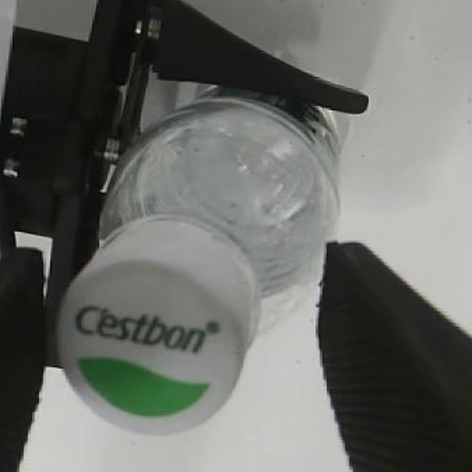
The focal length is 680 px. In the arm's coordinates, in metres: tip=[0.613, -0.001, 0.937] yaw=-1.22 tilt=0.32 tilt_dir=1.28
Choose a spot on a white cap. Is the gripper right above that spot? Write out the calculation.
White cap: pixel (157, 323)
Where the gripper would land: (184, 295)
Error right in the picture ≈ 0.003 m
Error up in the picture ≈ 0.008 m, ignoring height (the point only appears below the landing spot because of the viewpoint)
Picture right, in the arm's axes = (cos(yaw), sin(yaw)) = (cos(-1.22), sin(-1.22)) = (0.344, -0.939)
Picture up, in the arm's axes = (-sin(yaw), cos(yaw)) = (0.939, 0.344)
Move = error right * picture right + error up * picture up = 0.003 * (0.344, -0.939) + 0.008 * (0.939, 0.344) = (0.009, 0.000) m
Goal = tip + move = (0.613, -0.001) + (0.009, 0.000) = (0.622, -0.001) m
Distance to move = sqrt(0.009^2 + 0.000^2) = 0.009 m
Lined up (within 0.02 m)? 0.009 < 0.02, so yes
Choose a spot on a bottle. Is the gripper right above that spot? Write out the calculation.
Bottle: pixel (222, 205)
Where the gripper would land: (184, 295)
Error right in the picture ≈ 0.001 m
Error up in the picture ≈ 0.007 m
Picture right, in the arm's axes = (cos(yaw), sin(yaw)) = (cos(-1.22), sin(-1.22)) = (0.344, -0.939)
Picture up, in the arm's axes = (-sin(yaw), cos(yaw)) = (0.939, 0.344)
Move = error right * picture right + error up * picture up = 0.001 * (0.344, -0.939) + 0.007 * (0.939, 0.344) = (0.007, 0.001) m
Goal = tip + move = (0.613, -0.001) + (0.007, 0.001) = (0.620, 0.000) m
Distance to move = sqrt(0.007^2 + 0.001^2) = 0.007 m
Lined up (within 0.02 m)? 0.007 < 0.02, so yes
